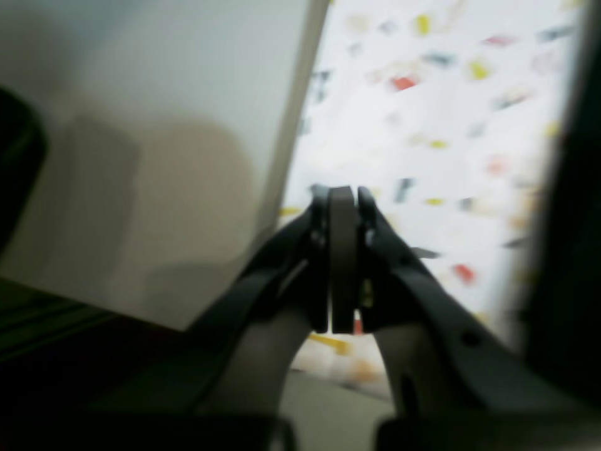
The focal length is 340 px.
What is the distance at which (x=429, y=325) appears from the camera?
0.064 m

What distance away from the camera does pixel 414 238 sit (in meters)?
0.173

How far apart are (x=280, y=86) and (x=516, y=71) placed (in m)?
0.124

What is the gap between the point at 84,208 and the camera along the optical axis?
0.702 feet

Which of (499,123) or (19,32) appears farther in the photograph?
(19,32)

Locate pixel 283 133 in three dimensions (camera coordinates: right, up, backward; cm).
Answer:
(-0.8, 5.0, -18.9)

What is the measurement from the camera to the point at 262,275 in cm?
8.2

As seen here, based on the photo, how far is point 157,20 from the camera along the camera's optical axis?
0.205 meters

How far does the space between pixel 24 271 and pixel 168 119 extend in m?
0.128

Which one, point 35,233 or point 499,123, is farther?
point 35,233

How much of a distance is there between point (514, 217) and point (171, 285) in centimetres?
19.0

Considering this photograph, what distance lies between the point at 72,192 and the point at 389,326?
8.17 inches

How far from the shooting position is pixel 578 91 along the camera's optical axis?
156 millimetres

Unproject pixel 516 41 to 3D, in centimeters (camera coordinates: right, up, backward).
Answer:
(11.1, 9.5, -16.3)

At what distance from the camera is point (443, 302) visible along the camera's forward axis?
6.9 cm

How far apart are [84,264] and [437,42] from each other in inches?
9.21

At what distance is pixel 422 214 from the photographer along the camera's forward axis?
172mm

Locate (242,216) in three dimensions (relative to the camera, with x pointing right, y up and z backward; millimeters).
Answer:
(-31, 5, -193)

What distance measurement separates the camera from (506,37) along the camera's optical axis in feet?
0.537

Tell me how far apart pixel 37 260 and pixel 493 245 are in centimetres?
26.2
